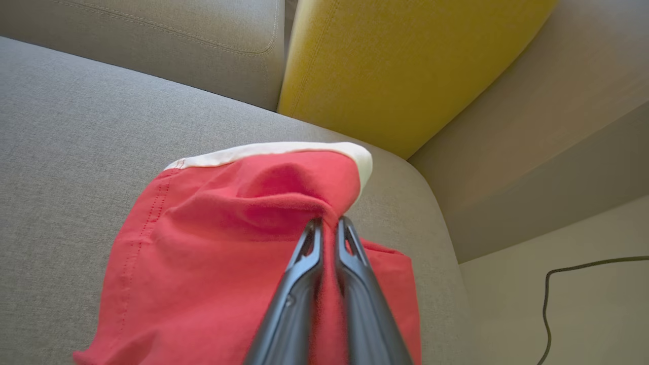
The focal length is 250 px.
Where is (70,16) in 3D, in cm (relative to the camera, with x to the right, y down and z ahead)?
(-39.6, -29.1, 35.9)

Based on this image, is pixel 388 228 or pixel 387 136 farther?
pixel 387 136

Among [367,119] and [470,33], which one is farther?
[367,119]

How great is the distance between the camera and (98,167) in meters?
0.225

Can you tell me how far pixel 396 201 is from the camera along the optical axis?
37.6cm

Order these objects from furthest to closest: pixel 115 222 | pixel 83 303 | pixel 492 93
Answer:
pixel 492 93 → pixel 115 222 → pixel 83 303

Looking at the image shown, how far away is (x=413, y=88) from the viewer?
400 millimetres

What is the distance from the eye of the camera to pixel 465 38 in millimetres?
335

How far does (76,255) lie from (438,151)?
0.564 metres

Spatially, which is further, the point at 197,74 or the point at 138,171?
the point at 197,74

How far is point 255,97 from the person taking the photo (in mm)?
483

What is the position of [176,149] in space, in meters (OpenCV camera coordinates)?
(-0.159, -0.057, 0.265)

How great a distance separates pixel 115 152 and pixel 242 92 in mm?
284

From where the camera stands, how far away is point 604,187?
333 mm

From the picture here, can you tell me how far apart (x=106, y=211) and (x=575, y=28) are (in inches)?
23.32

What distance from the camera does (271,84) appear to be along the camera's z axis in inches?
19.01

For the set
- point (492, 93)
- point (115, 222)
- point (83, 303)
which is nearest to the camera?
point (83, 303)

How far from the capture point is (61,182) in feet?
0.677

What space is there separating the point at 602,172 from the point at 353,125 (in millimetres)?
370

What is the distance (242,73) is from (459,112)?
0.394 metres

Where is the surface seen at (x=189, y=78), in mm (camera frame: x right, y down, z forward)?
(-237, -219, 432)

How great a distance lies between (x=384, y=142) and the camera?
0.488 meters

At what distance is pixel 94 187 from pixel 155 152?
0.063 metres
